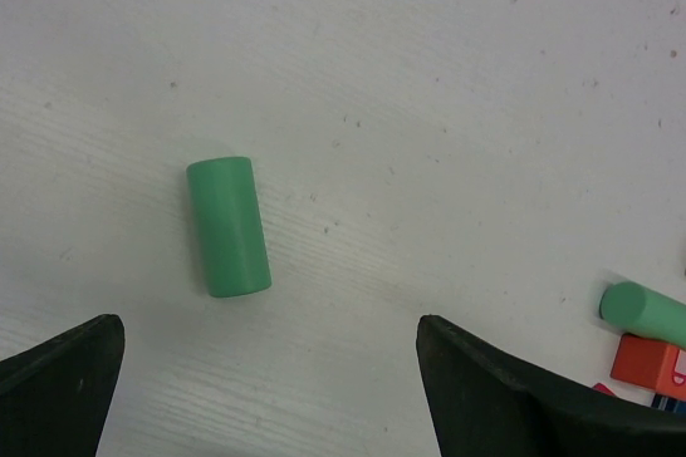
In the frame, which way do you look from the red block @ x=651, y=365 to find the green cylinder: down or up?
up
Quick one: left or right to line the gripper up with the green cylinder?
left
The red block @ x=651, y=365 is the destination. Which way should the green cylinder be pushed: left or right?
right
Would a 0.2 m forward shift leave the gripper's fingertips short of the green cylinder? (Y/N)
N
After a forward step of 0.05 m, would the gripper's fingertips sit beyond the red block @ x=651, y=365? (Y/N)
N
